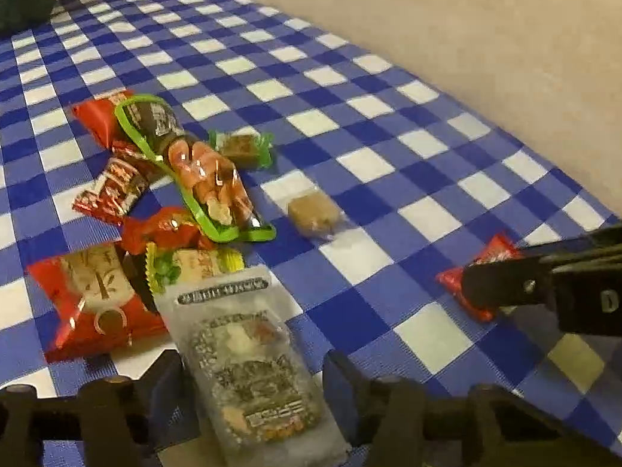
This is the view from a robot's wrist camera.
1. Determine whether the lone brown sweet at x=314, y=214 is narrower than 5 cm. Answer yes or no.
yes
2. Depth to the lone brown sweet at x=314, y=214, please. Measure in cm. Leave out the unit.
21.8
